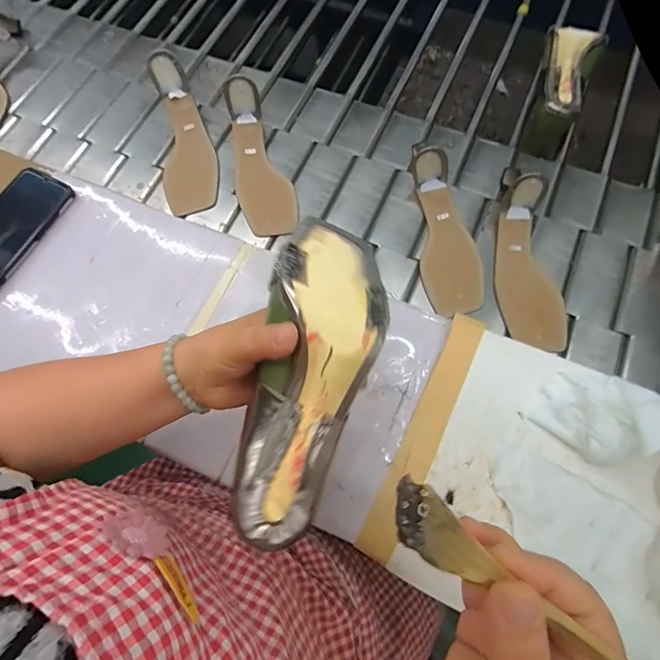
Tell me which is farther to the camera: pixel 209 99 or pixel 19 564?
pixel 209 99

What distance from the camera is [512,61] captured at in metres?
0.836

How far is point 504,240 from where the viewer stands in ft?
1.732

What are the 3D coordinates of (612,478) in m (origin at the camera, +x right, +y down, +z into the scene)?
(0.265, 0.140, 0.386)

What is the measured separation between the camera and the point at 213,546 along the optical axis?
311mm

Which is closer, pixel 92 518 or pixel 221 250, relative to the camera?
pixel 92 518

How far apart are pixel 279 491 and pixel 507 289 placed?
389 mm

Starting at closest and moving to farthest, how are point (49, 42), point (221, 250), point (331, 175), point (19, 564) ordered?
point (19, 564)
point (221, 250)
point (331, 175)
point (49, 42)

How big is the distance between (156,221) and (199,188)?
0.094 meters

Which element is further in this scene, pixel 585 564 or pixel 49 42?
pixel 49 42

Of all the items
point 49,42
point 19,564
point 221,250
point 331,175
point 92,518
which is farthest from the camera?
point 49,42

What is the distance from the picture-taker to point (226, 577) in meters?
0.289

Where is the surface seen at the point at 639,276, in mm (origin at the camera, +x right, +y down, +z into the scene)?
(392, -68, 521)

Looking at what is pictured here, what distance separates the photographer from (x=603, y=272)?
523 mm

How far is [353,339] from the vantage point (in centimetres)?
26.5

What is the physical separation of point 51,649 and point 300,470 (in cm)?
14.0

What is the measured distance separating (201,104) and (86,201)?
0.787ft

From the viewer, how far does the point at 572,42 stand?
57.3cm

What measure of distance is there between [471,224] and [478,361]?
21.2 cm

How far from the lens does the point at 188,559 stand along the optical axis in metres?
0.259

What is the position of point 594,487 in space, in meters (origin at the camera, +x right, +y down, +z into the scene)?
(0.246, 0.146, 0.382)

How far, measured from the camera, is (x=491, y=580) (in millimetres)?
163

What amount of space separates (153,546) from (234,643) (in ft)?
0.227
